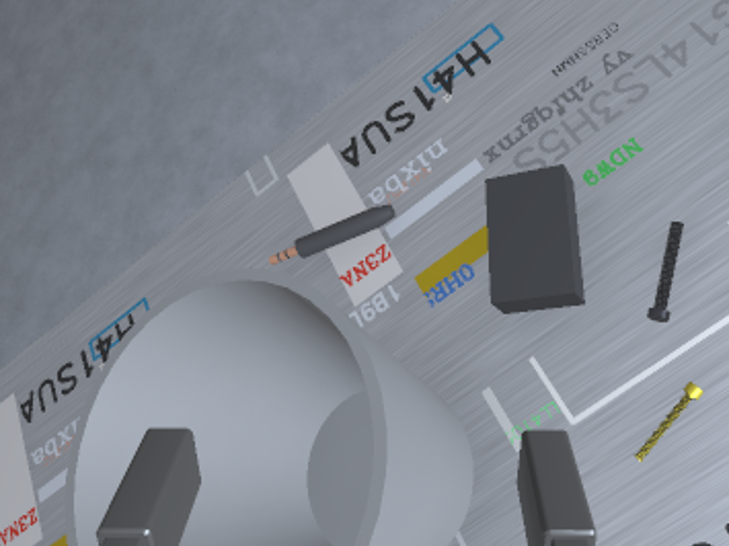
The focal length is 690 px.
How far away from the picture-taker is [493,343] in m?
0.223

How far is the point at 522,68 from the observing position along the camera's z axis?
24.8 cm

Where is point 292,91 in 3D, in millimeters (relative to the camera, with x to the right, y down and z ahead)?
(-116, -304, 1158)

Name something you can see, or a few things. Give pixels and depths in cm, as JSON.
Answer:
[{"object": "cup", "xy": [267, 471], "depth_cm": 22.4}, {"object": "block", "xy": [532, 241], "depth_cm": 21.2}, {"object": "plug", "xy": [337, 232], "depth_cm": 25.7}, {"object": "bolt", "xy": [670, 417], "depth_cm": 18.8}]

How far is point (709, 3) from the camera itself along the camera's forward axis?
0.220 meters

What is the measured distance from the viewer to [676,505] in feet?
0.606

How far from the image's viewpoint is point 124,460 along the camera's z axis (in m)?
0.186

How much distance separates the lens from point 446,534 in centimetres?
19.7

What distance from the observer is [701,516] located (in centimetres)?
18.1

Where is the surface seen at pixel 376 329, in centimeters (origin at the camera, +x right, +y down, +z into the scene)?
(0.5, 2.0, 24.6)

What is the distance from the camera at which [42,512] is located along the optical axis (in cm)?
29.7
